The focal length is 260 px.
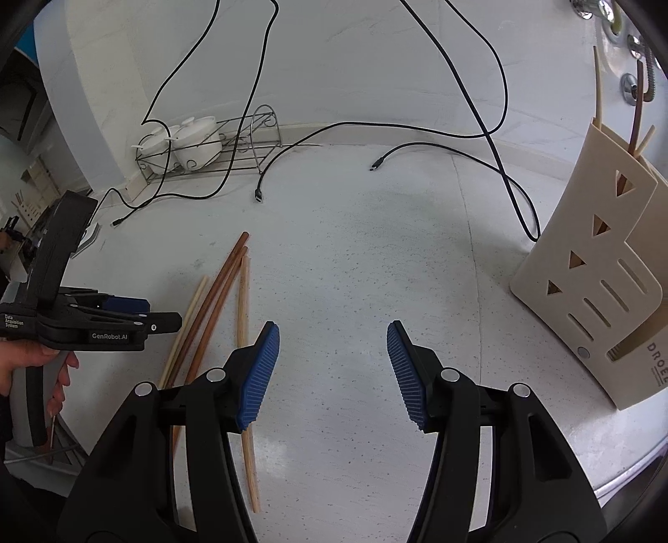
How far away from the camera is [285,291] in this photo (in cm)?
23.4

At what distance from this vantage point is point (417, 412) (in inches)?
2.77

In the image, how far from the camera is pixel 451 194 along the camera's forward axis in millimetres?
297

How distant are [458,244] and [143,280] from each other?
375 mm

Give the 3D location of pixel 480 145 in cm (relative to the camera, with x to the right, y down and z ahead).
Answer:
(24.4, -19.3, 33.8)

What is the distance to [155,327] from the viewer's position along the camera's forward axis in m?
0.17

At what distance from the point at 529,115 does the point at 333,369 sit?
1.480ft

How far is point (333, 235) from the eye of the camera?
0.891 feet

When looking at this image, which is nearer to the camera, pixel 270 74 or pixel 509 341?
pixel 509 341

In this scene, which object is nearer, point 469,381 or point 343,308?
point 469,381

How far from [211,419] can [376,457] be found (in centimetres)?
13.8

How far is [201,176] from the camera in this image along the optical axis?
40.6 cm

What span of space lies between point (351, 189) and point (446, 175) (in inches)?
5.50

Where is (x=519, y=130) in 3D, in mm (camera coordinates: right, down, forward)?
(304, -217, 292)

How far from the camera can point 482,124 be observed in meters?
0.16

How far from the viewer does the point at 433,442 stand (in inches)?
5.40

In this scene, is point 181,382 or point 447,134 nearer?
point 181,382
